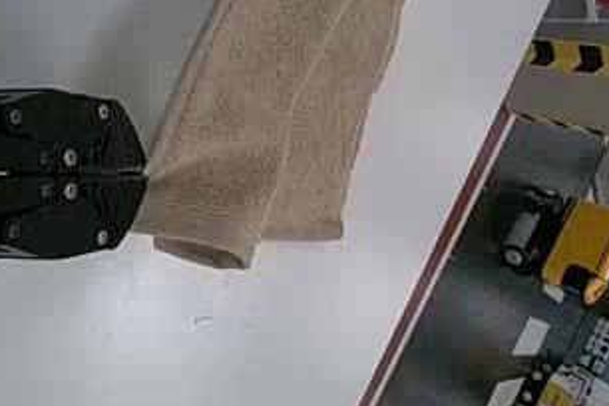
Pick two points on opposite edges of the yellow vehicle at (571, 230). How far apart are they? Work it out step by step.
Physical span ≈ 70.2 cm
Opposite edges: (548, 282), (585, 202)
Span in the image = √((585 − 548)² + (282 − 202)²) = 88 px
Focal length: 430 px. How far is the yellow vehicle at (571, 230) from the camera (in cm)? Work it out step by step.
Distance = focal length × physical span / span in the image = 430 × 70.2 / 88 = 343.0 cm
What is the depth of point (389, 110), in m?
0.390
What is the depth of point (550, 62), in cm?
195.4
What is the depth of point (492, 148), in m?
2.818
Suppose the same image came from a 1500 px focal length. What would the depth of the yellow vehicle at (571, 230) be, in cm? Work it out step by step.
Distance = focal length × physical span / span in the image = 1500 × 70.2 / 88 = 1196.6 cm
